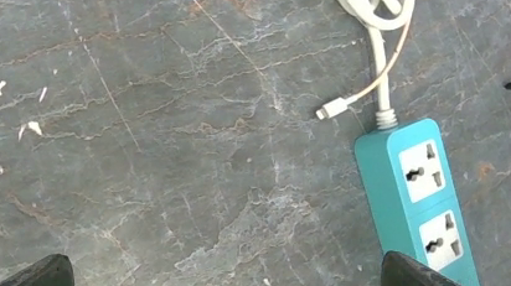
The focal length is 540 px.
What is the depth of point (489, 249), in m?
0.422
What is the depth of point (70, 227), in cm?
27.4
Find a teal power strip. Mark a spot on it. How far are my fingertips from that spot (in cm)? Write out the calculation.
Where the fingertips would meet: pixel (224, 268), depth ≈ 14.9 cm
Teal power strip: pixel (399, 155), depth ≈ 33.8 cm
Ahead = object depth − fingertip depth = 33.8 − 14.9 = 18.9 cm
Right of the fingertips ≈ 10.8 cm
Down from the fingertips ≈ -4.7 cm
Distance = √(ahead² + right² + down²) = √(18.9² + 10.8² + (-4.7)²) = 22.3 cm
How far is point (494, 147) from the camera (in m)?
0.425
